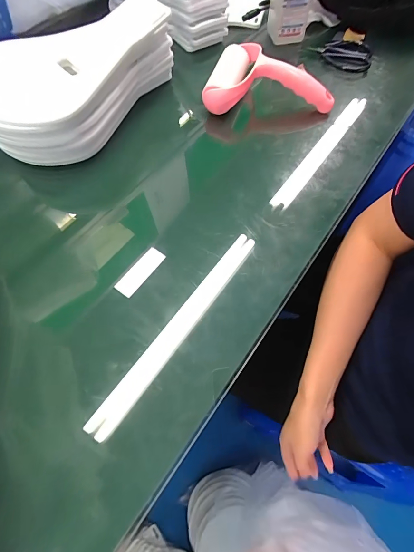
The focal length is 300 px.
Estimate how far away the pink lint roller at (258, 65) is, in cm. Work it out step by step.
Edge pixels: (201, 98), (333, 96)
Physical span ≈ 18.6 cm
Span in the image = √((333 - 201)² + (98 - 96)²) = 132 px
Depth = focal length · physical span / span in the image = 300 · 18.6 / 132 = 42.3 cm
